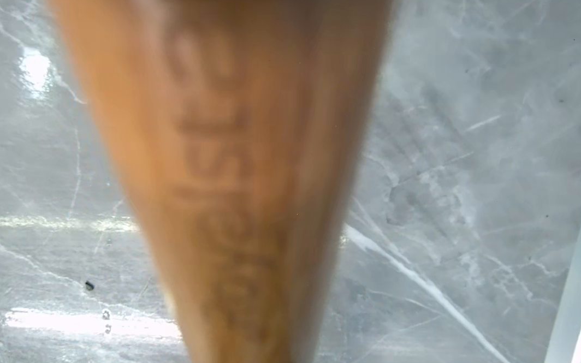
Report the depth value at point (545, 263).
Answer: 174 millimetres
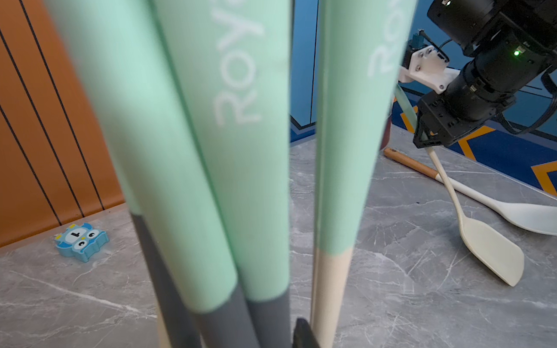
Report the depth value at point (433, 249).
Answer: 455 millimetres
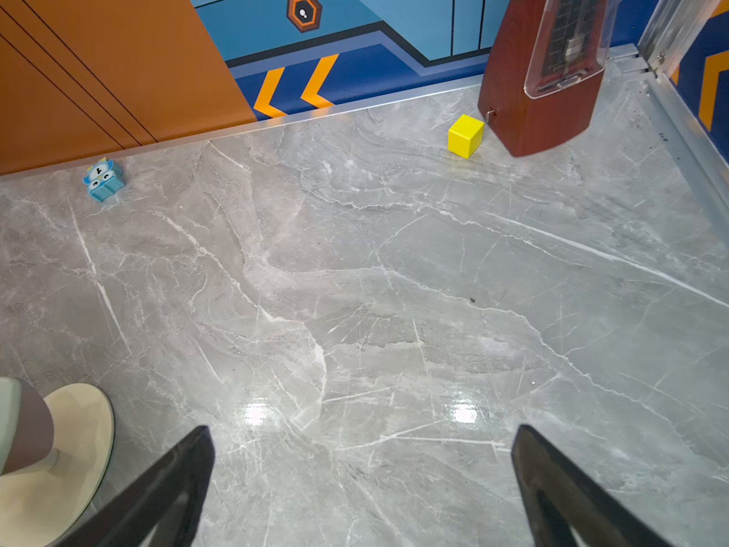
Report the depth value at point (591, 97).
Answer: 319 millimetres
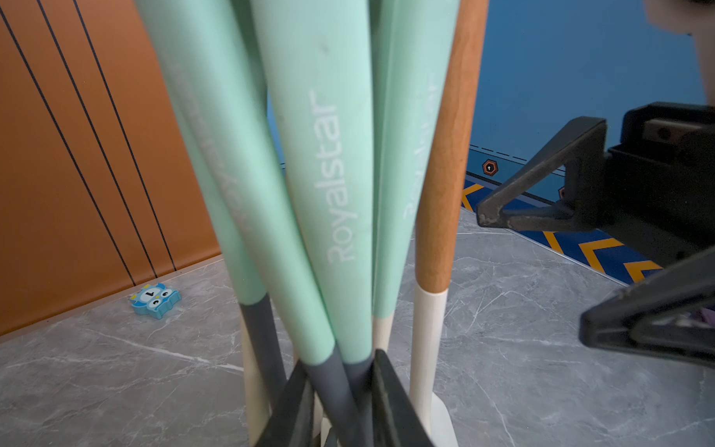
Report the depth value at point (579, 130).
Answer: 159 millimetres
